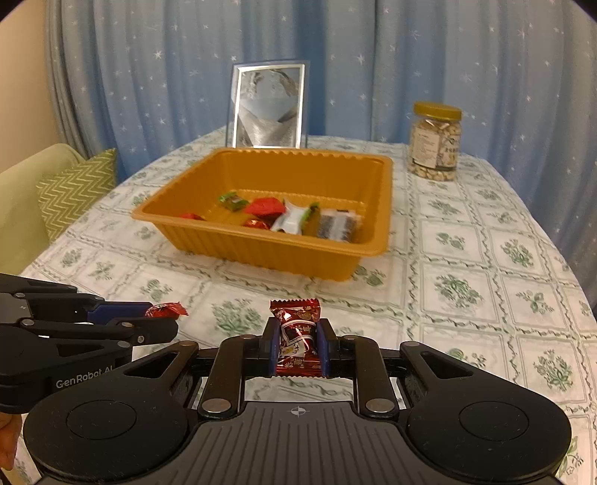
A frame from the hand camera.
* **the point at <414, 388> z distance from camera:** 69 mm.
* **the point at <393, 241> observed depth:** 316 mm.
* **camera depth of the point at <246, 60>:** 671 mm.
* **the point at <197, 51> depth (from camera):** 677 mm.
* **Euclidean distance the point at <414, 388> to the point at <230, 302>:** 209 mm.
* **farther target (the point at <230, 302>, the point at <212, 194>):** The point at <212, 194>.
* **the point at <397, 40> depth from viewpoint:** 511 mm.
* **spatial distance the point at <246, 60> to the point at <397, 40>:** 437 mm.
